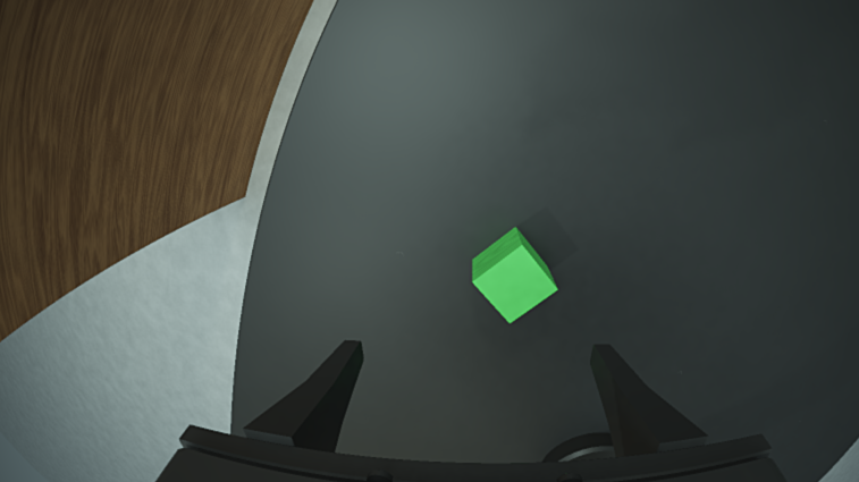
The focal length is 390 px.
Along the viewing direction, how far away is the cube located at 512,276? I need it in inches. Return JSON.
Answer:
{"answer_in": 8.5}
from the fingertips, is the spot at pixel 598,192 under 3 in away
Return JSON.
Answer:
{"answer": false}
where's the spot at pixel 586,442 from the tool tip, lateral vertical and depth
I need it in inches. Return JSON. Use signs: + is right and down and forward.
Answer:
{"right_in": 3.7, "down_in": 7.2, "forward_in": 5.0}
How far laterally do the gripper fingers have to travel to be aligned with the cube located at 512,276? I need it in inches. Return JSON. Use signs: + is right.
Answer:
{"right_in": 0.7}
